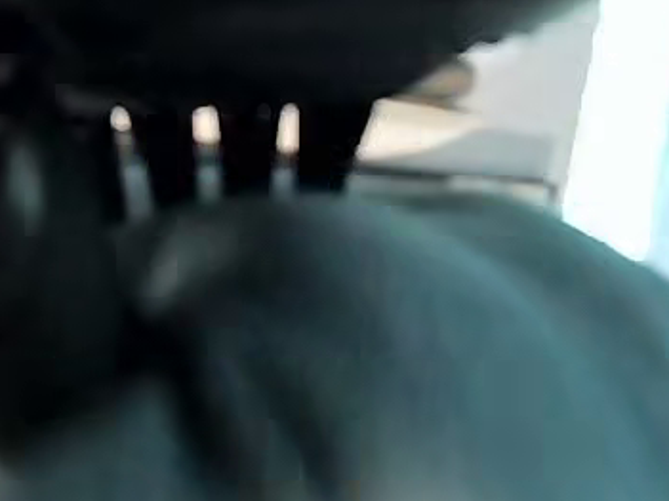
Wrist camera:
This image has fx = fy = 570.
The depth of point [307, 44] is 0.063 m.
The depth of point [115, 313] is 0.070 m.
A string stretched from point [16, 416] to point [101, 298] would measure 0.016 m.
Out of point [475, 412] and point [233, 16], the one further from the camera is point [475, 412].
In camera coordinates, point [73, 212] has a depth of 0.062 m.
